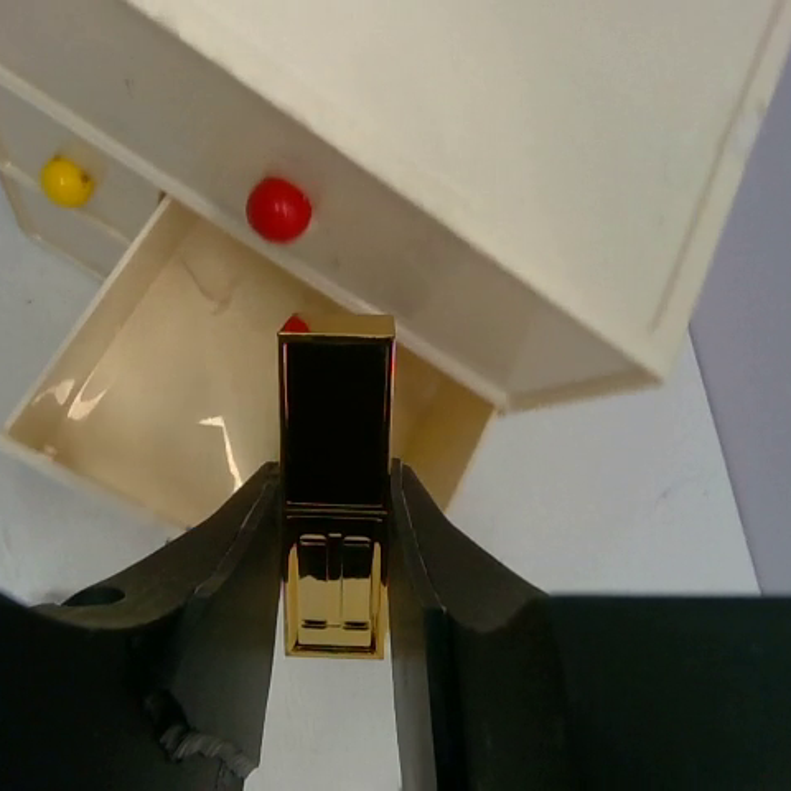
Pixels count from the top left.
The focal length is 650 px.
The drawer seen at (x=154, y=404) appears at a camera distance of 28cm.
Compared with the fingertips, the drawer seen at (x=154, y=404) sits off to the side by 9cm to the left.
